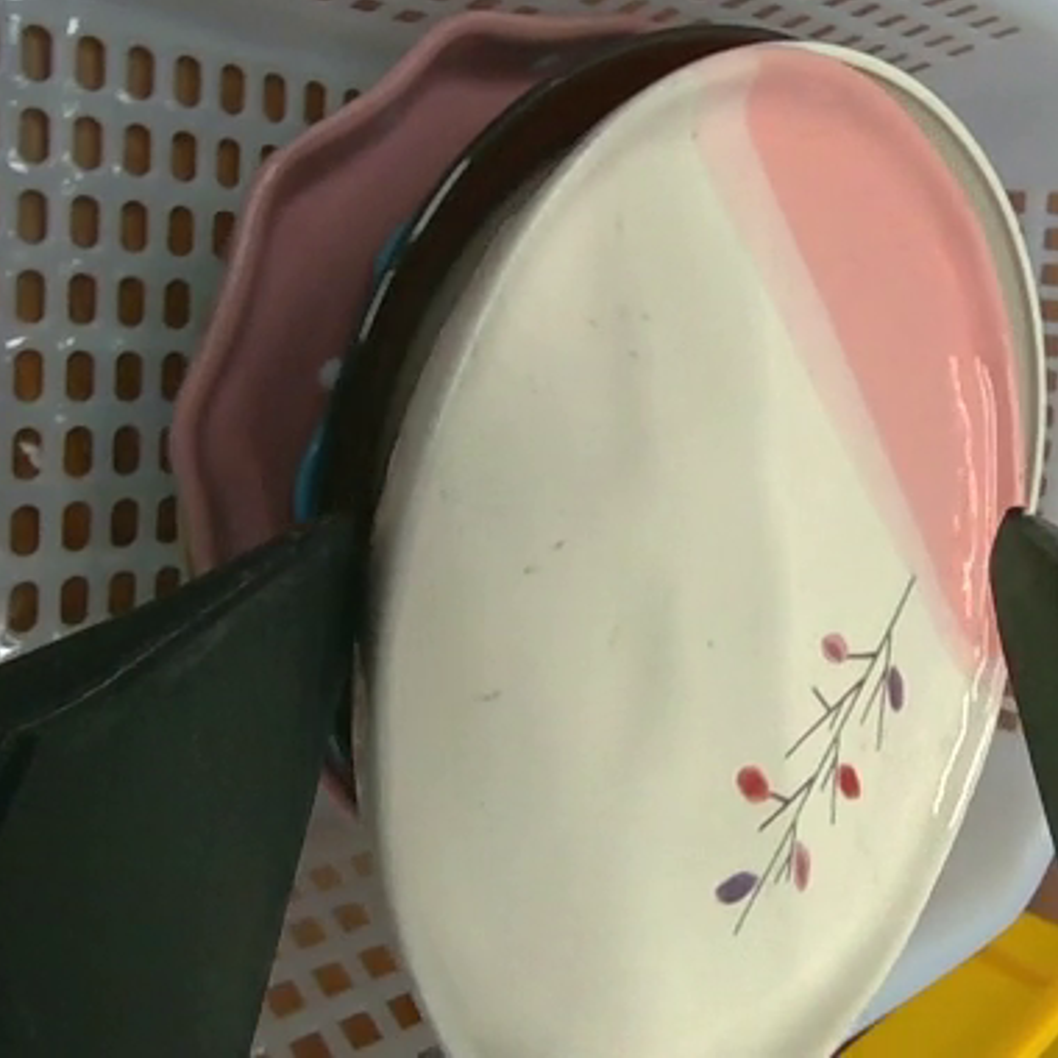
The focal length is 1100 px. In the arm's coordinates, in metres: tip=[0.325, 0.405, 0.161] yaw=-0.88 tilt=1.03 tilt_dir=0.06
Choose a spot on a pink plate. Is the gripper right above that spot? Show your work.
Pink plate: pixel (274, 363)
Spot straight below the gripper: (528, 502)
Error right in the image ≈ -0.012 m
Error up in the image ≈ 0.019 m
Image right, in the arm's axes = (cos(yaw), sin(yaw)) = (cos(-0.88), sin(-0.88)) = (0.637, -0.771)
Image up, in the arm's axes = (-sin(yaw), cos(yaw)) = (0.771, 0.637)
Move = error right × image right + error up × image up = -0.012 × (0.637, -0.771) + 0.019 × (0.771, 0.637) = (0.007, 0.021) m
New position = tip + move = (0.325, 0.405) + (0.007, 0.021) = (0.332, 0.426) m
Length of the move = √(0.007² + 0.021²) = 0.022 m
Lined up (within 0.02 m)? 0.022 ≥ 0.02, so no
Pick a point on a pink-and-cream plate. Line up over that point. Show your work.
Pink-and-cream plate: pixel (691, 641)
Spot straight below the gripper: (528, 502)
Error right in the image ≈ 0.040 m
Error up in the image ≈ -0.033 m
Image right, in the arm's axes = (cos(yaw), sin(yaw)) = (cos(-0.88), sin(-0.88)) = (0.637, -0.771)
Image up, in the arm's axes = (-sin(yaw), cos(yaw)) = (0.771, 0.637)
Move = error right × image right + error up × image up = 0.040 × (0.637, -0.771) + (-0.033) × (0.771, 0.637) = (0.000, -0.052) m
New position = tip + move = (0.325, 0.405) + (0.000, -0.052) = (0.325, 0.353) m
Length of the move = √(0.000² + (-0.052)²) = 0.052 m
Lined up to begin with (within 0.02 m)? 0.052 ≥ 0.02, so no
